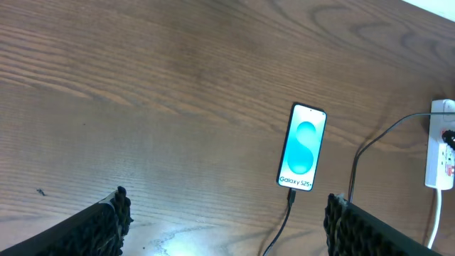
From the hand's current position, the phone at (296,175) is to the right.
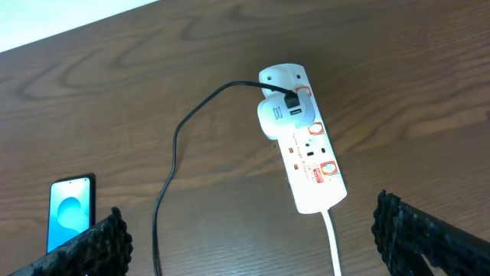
From the hand's current position, the white adapter at (293,126) is to the right.
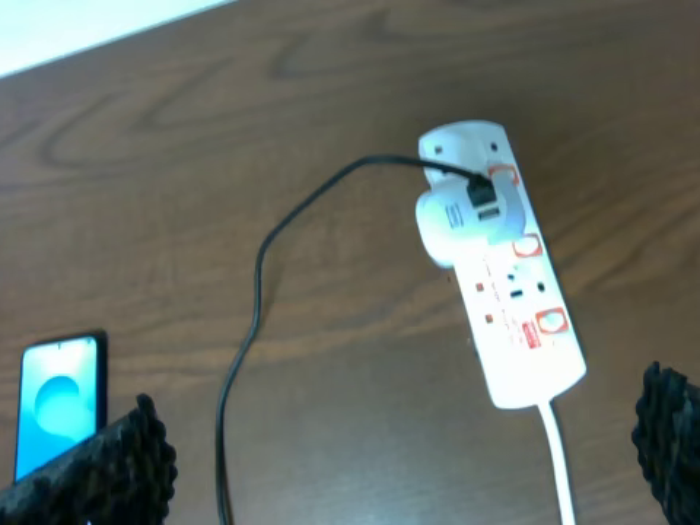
From the hand's current position, the phone is to the left.
